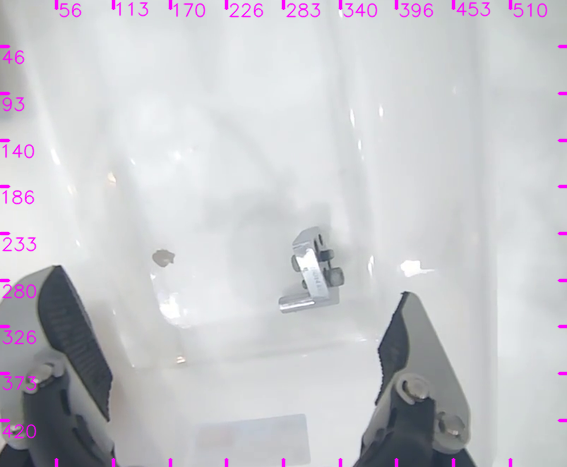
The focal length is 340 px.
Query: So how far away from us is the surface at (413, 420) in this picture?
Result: 3 inches
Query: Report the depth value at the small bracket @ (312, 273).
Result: 7 inches
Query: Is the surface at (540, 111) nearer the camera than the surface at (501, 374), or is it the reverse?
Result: the surface at (540, 111)
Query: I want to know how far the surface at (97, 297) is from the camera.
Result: 8 inches
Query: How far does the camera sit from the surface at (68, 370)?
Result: 3 inches
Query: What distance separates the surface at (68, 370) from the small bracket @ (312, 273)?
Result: 5 inches
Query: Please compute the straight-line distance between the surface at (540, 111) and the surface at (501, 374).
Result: 6 inches
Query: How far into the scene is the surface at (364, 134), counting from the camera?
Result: 7 inches
